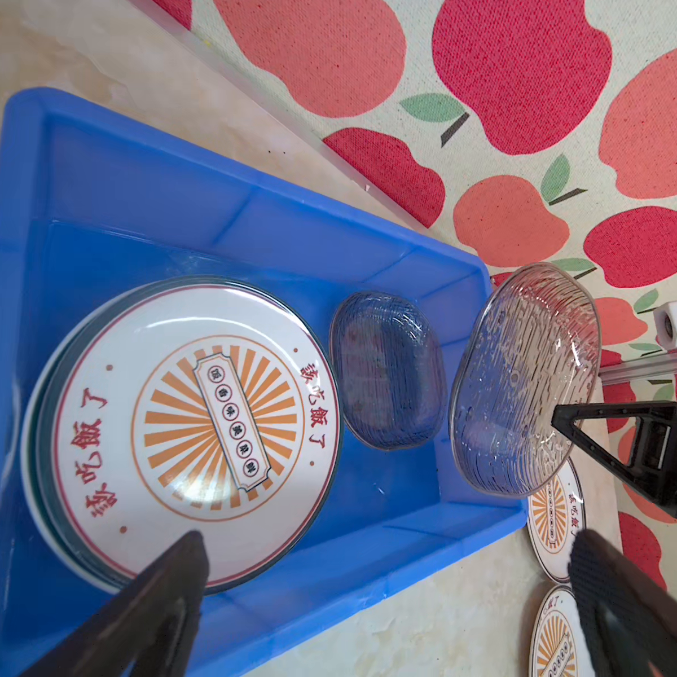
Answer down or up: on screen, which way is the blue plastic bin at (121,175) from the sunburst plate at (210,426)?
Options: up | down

up

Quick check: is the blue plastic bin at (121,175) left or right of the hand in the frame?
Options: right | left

left

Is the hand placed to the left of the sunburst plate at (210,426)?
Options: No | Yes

No

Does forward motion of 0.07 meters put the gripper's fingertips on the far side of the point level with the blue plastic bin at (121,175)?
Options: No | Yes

No

